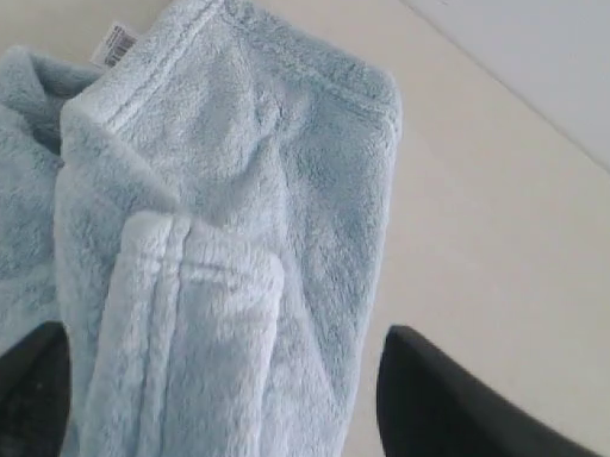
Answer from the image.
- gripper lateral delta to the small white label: left: 6.1 cm
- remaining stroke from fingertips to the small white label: 23.0 cm
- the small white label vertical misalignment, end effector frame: up: 4.6 cm
